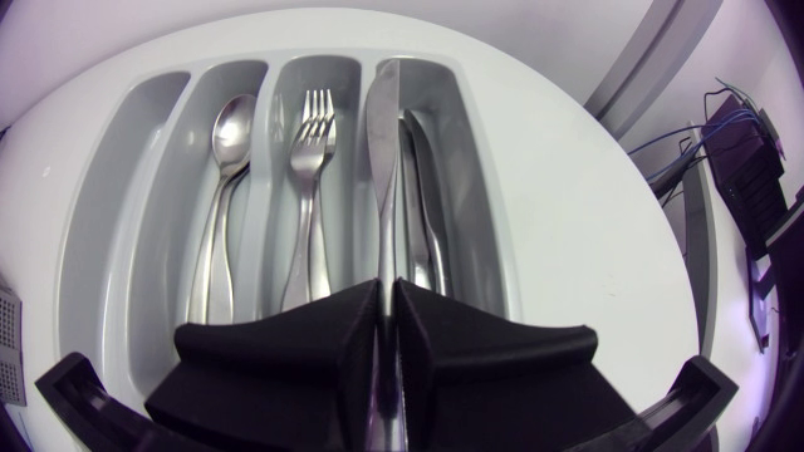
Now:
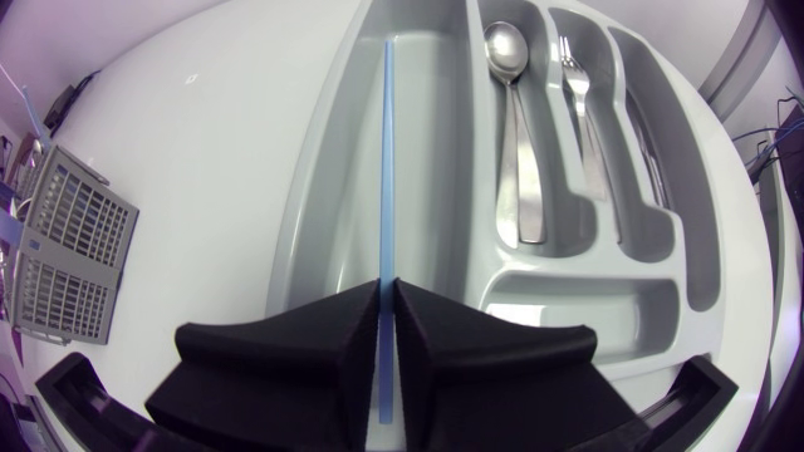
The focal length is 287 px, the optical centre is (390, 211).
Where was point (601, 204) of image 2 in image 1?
hidden
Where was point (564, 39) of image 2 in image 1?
[322, 93]
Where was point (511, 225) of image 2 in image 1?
hidden
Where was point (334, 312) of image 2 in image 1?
on the gripper
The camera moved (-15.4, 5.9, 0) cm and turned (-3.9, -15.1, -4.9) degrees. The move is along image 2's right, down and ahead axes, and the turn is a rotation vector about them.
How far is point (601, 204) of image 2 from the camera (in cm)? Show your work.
In image 1: hidden, so can't triangulate
Depth by eye ≈ 11.3 cm
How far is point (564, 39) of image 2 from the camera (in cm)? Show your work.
In image 1: (322, 93)
Lens distortion: too large to triangulate
Depth by eye ≈ 19.8 cm
